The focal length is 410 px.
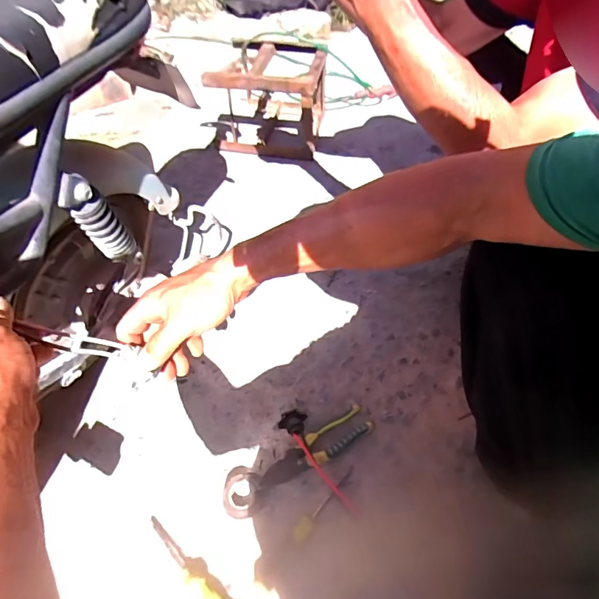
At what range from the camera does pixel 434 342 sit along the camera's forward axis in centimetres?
75.9

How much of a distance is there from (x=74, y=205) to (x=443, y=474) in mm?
607

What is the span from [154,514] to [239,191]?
773mm

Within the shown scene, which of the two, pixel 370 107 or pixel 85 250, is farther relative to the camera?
pixel 370 107

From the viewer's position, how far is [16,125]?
0.355 meters

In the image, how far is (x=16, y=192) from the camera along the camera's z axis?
0.476m

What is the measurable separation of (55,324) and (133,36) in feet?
1.211

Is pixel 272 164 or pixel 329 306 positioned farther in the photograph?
pixel 272 164

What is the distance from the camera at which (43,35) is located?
348 mm

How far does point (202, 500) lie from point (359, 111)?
123.7 cm

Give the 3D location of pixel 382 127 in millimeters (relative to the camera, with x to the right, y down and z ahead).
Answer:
(272, -558, 1311)

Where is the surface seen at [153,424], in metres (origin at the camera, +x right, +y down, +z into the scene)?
(-0.231, 0.200, 0.679)

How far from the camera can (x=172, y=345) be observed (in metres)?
0.390

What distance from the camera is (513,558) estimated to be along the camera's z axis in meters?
0.565

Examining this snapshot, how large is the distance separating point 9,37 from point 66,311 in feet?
1.128

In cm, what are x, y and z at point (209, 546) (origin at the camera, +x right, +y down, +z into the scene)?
(-12.0, 33.4, 57.4)

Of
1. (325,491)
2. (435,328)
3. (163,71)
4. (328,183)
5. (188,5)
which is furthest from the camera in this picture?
(188,5)

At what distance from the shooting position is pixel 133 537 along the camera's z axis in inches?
23.02

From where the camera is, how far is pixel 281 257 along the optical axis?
1.284ft

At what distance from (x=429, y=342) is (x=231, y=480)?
0.413 m

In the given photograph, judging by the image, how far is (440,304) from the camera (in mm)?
789

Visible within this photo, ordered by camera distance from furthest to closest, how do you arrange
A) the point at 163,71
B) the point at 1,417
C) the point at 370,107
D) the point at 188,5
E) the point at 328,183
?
the point at 188,5, the point at 370,107, the point at 328,183, the point at 163,71, the point at 1,417

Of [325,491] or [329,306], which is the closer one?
[325,491]
